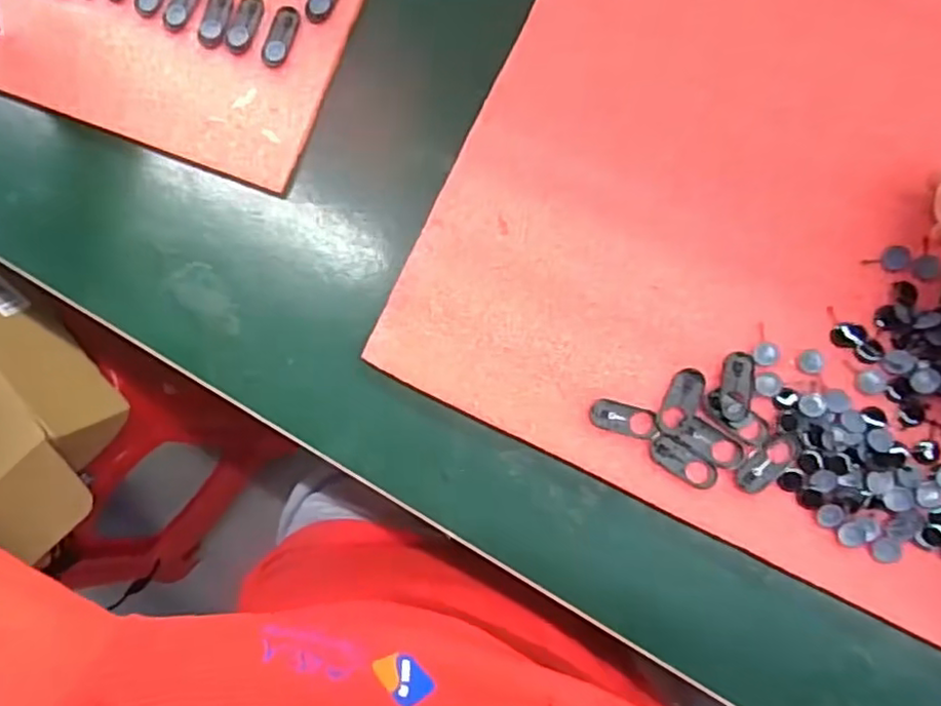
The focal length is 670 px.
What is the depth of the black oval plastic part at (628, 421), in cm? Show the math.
Endpoints: (589, 411), (658, 430)
True size ≈ 3.3 cm
Size in pixels = sqrt((658 - 589)^2 + (430 - 411)^2) = 72 px
Distance from the camera = focal length * true size / size in pixels = 670 * 3.3 / 72 = 30.7 cm
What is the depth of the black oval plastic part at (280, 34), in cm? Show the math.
Endpoints: (292, 8), (269, 68)
True size ≈ 3.3 cm
Size in pixels = sqrt((292 - 269)^2 + (68 - 8)^2) = 64 px
Distance from the camera = focal length * true size / size in pixels = 670 * 3.3 / 64 = 34.5 cm
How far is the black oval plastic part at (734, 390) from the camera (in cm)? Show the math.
Endpoints: (743, 353), (730, 426)
True size ≈ 3.3 cm
Size in pixels = sqrt((743 - 730)^2 + (426 - 353)^2) = 74 px
Distance from the camera = focal length * true size / size in pixels = 670 * 3.3 / 74 = 29.9 cm
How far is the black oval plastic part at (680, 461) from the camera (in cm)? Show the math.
Endpoints: (652, 439), (717, 481)
True size ≈ 3.5 cm
Size in pixels = sqrt((717 - 652)^2 + (481 - 439)^2) = 77 px
Distance from the camera = focal length * true size / size in pixels = 670 * 3.5 / 77 = 30.5 cm
